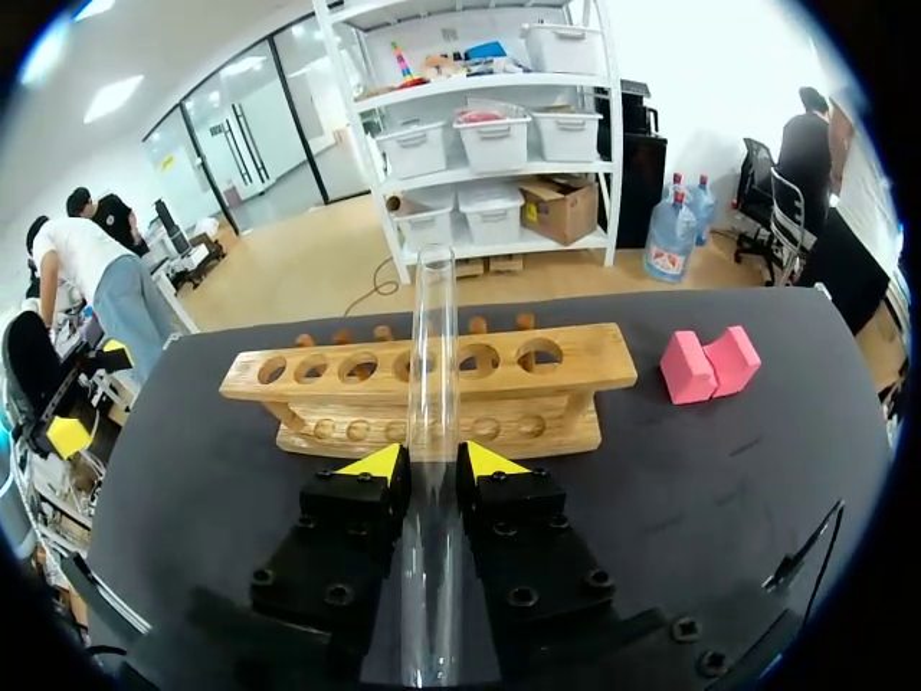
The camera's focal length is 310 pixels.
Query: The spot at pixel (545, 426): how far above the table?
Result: 15 millimetres
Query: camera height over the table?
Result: 195 millimetres
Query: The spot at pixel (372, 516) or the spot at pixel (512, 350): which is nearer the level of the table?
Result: the spot at pixel (512, 350)
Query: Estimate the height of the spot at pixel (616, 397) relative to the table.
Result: 0 millimetres
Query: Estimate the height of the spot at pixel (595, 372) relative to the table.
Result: 85 millimetres
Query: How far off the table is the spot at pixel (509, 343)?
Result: 85 millimetres
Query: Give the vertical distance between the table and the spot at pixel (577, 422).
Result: 17 millimetres
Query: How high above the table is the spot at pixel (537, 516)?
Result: 109 millimetres
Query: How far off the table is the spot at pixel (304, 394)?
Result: 82 millimetres
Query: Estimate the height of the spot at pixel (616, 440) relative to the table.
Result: 0 millimetres
